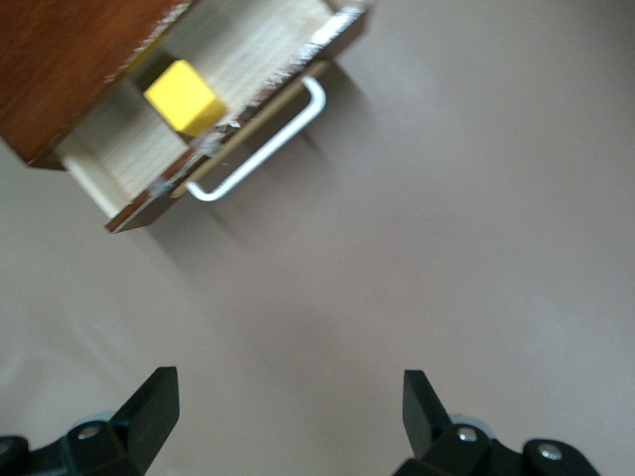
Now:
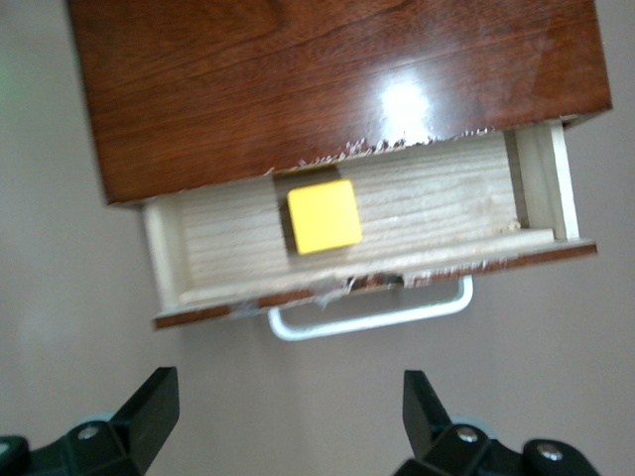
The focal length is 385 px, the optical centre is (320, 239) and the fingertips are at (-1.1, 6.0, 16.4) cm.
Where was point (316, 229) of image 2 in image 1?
[179, 107]
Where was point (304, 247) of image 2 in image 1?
[178, 124]
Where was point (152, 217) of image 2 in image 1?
[69, 164]
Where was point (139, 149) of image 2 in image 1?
[22, 115]
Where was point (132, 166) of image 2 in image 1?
[24, 129]
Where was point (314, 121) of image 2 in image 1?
[115, 26]
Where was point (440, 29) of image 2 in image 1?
out of view
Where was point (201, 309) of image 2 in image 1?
[132, 202]
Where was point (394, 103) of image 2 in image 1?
out of view
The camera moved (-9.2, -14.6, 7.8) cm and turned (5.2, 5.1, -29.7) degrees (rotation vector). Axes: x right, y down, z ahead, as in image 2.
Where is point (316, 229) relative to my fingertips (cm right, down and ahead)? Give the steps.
Match in image 1: (179, 107)
Lens distortion: small
Without the rotation = (179, 107) rotated by (-5.2, -5.1, 29.7) degrees = (222, 80)
Parallax in y = 80 - 229 = -149 px
Pixels from centre = 80 - 239 = -159 px
Depth = (focal length * move down - pixels from centre * move ahead) / parallax = (385 * (-14.6) - (-159) * 7.8) / (-149) = (-5621 - (-1240.2)) / (-149) = -4380.8 / (-149) = 29.4 cm
Right of the camera = (x - centre x) * depth / focal length = (316 - 320) * 29.4 / 385 = -0.3 cm
Down from the camera = (y - centre y) * depth / focal length = (229 - 239) * 29.4 / 385 = -0.8 cm
Offset = (right, down, depth) - fingertips = (-0.3, -0.8, 29.4) - (-1.1, 6.0, 16.4) = (0.8, -6.8, 13.0) cm
Between the fingers? no
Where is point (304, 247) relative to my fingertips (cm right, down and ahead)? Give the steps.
Match in image 1: (178, 124)
Lens distortion: small
Without the rotation = (178, 124) rotated by (-5.2, -5.1, 29.7) degrees = (212, 94)
Parallax in y = 94 - 247 = -153 px
Pixels from centre = 94 - 239 = -145 px
Depth = (focal length * move down - pixels from centre * move ahead) / parallax = (385 * (-14.6) - (-145) * 7.8) / (-153) = (-5621 - (-1131)) / (-153) = -4490 / (-153) = 29.3 cm
Right of the camera = (x - centre x) * depth / focal length = (304 - 320) * 29.3 / 385 = -1.2 cm
Down from the camera = (y - centre y) * depth / focal length = (247 - 239) * 29.3 / 385 = 0.6 cm
Offset = (right, down, depth) - fingertips = (-1.2, 0.6, 29.3) - (-1.1, 6.0, 16.4) = (-0.1, -5.4, 12.9) cm
Between the fingers? no
